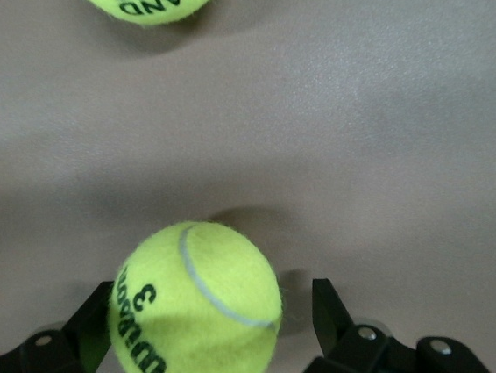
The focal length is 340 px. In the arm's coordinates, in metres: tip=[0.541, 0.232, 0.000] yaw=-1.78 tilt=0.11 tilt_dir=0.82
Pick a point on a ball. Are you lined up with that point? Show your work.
Ball: at (194, 304)
Going straight down, the gripper lands at: (216, 287)
Gap right in the picture ≈ 0.002 m
Gap up in the picture ≈ 0.019 m, ignoring height (the point only appears below the landing spot because of the viewpoint)
Picture right, in the arm's axes = (cos(yaw), sin(yaw)) = (cos(-1.78), sin(-1.78)) = (-0.208, -0.978)
Picture up, in the arm's axes = (-sin(yaw), cos(yaw)) = (0.978, -0.208)
Move = gap right · picture right + gap up · picture up = 0.002 · (-0.208, -0.978) + 0.019 · (0.978, -0.208) = (0.018, -0.006) m
Target = tip + move = (0.541, 0.232) + (0.018, -0.006) = (0.559, 0.226) m
Distance to move = √(0.018² + (-0.006)²) = 0.019 m
Lined up (within 0.02 m)? 0.019 < 0.02, so yes
